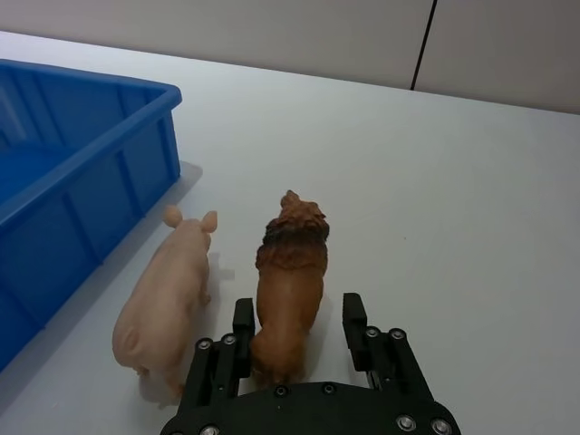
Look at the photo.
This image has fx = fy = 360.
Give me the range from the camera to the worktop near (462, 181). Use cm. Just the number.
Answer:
32.3
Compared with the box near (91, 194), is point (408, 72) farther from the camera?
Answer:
Yes.
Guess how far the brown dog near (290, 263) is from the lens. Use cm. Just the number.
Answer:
15.8
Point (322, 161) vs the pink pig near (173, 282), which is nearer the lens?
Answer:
pink pig near (173, 282)
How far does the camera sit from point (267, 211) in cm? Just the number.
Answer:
28.2
